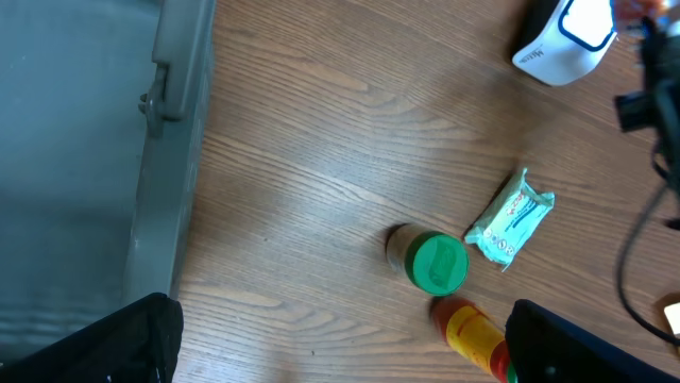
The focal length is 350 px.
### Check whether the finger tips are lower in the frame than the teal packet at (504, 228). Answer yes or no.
Yes.

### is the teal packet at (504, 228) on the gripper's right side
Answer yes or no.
Yes.

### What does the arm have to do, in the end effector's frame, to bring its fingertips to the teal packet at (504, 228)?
Right by 20.9 cm, down by 16.4 cm and forward by 30.7 cm.

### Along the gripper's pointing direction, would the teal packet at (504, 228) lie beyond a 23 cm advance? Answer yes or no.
Yes.

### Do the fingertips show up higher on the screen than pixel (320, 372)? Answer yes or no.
Yes.

